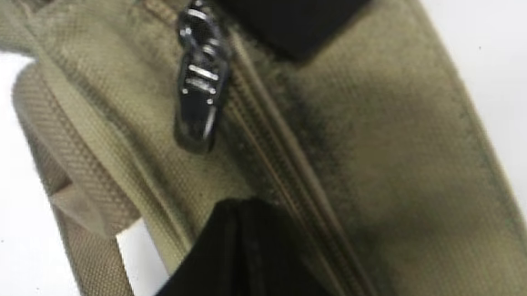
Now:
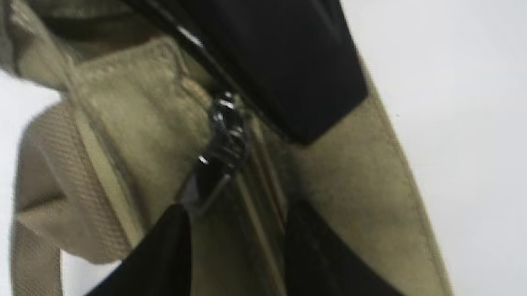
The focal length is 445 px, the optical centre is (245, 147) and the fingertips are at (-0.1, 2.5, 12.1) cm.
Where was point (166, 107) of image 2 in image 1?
[136, 39]
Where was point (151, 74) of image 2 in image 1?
out of view
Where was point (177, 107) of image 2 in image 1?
[148, 35]
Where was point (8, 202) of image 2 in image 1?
[40, 186]
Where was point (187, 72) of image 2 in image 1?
out of view
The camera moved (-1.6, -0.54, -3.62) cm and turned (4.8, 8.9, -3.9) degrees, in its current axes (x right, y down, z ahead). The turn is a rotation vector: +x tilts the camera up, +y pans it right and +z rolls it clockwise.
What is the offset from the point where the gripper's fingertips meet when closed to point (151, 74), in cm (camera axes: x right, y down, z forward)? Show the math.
In image 1: out of view, so can't triangulate
Depth by eye ≈ 12.4 cm
Right of the camera = (x − centre x) × depth / focal length = (151 − 245) × 12.4 / 445 = -2.6 cm
Down from the camera = (y − centre y) × depth / focal length = (74 − 147) × 12.4 / 445 = -2.0 cm
From the fingertips = (right, down, depth) − fingertips = (-2.6, -2.0, 12.4) − (-0.1, 2.5, 12.1) = (-2.5, -4.5, 0.3) cm
Between the fingers? no
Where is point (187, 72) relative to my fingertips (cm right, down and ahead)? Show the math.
In image 1: out of view, so can't triangulate
Depth by eye ≈ 12.0 cm
Right of the camera = (x − centre x) × depth / focal length = (187 − 245) × 12.0 / 445 = -1.6 cm
Down from the camera = (y − centre y) × depth / focal length = (72 − 147) × 12.0 / 445 = -2.0 cm
From the fingertips = (right, down, depth) − fingertips = (-1.6, -2.0, 12.0) − (-0.1, 2.5, 12.1) = (-1.5, -4.5, -0.1) cm
Between the fingers? no
